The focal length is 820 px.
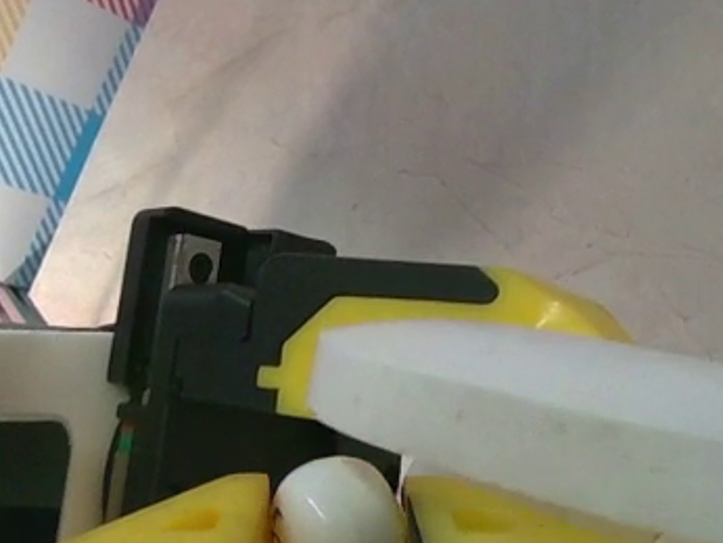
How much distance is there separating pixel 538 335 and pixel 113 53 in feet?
2.271

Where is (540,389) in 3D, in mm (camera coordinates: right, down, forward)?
(15, 10, 70)

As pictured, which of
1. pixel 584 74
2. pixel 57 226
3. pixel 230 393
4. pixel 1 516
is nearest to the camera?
pixel 1 516

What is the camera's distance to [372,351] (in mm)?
81

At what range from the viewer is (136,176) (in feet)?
1.986

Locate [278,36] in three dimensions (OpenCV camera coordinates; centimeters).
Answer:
(-5.4, -15.3, 52.2)

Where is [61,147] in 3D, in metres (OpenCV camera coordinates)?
(-0.267, -0.111, 0.713)

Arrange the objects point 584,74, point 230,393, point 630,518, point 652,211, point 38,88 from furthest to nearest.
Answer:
point 38,88 > point 584,74 > point 652,211 > point 230,393 > point 630,518

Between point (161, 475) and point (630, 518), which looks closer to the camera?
point (630, 518)

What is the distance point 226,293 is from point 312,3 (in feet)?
1.335

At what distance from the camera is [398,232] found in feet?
1.352

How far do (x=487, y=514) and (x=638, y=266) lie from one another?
26.1cm

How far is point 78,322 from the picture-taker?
2.012 feet

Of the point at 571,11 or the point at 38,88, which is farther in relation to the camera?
the point at 38,88

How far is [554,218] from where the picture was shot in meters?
0.353

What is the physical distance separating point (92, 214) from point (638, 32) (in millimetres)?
446

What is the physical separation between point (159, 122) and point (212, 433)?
0.494m

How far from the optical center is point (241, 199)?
50.9 centimetres

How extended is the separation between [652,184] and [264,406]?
0.241 meters

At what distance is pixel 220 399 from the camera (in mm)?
134

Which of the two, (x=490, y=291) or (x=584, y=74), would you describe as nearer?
(x=490, y=291)

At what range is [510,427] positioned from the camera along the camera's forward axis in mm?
70

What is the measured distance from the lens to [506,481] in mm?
70
